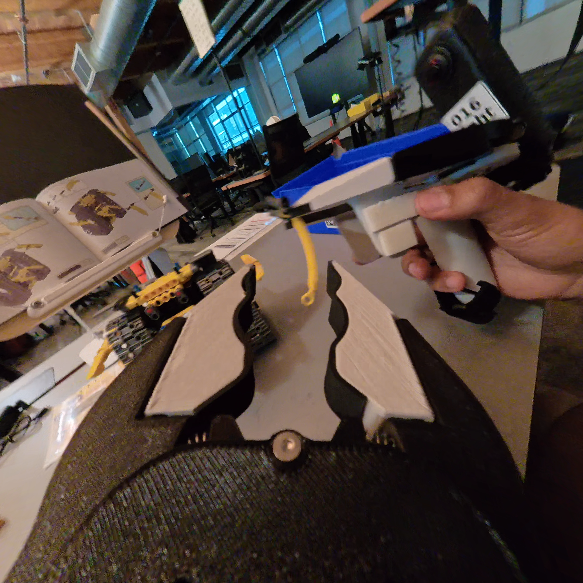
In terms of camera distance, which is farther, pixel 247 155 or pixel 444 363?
pixel 247 155

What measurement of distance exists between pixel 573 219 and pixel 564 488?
144 millimetres

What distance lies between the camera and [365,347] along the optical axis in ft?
0.27

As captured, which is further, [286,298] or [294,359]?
[286,298]

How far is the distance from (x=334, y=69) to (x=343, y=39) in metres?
0.43

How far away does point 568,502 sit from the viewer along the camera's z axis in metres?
0.12

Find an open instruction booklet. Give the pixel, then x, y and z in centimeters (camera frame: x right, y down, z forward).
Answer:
(72, 227), at (-33.9, -9.9, 37.9)

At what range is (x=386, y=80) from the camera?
4.67 meters

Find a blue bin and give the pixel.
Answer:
(347, 164)

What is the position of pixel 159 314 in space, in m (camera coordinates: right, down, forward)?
(-0.135, 0.023, 0.251)

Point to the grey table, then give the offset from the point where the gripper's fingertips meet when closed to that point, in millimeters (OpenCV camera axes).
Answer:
(492,376), offset (149, 78, 29)

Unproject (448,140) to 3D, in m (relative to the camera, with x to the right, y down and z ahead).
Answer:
(0.088, -0.084, 0.136)

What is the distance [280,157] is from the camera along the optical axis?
2.03 metres

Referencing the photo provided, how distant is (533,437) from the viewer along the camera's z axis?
0.15 m

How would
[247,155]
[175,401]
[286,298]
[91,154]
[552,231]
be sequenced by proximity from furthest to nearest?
[247,155]
[91,154]
[286,298]
[552,231]
[175,401]

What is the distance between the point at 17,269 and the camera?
33.2 cm

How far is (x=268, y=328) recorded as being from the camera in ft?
0.92

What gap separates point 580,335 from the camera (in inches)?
33.87

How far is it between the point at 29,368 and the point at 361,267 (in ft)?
11.89

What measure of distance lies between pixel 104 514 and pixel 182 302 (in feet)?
0.74
